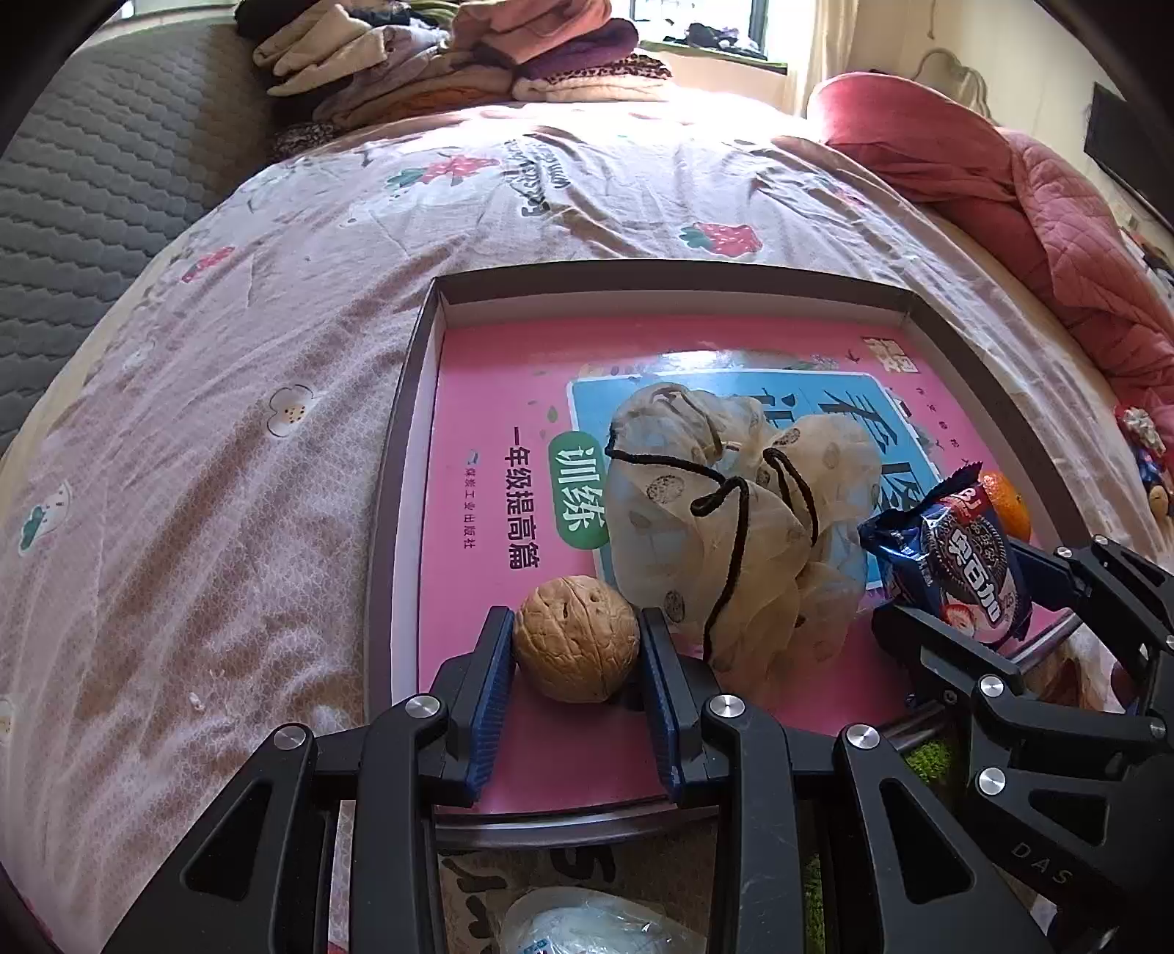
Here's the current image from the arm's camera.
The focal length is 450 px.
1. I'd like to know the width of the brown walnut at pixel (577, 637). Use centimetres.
3.0 centimetres
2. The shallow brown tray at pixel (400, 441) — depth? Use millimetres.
145 millimetres
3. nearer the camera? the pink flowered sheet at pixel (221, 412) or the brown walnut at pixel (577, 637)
The brown walnut
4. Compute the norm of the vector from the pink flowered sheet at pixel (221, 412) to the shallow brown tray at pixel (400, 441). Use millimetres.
141 millimetres
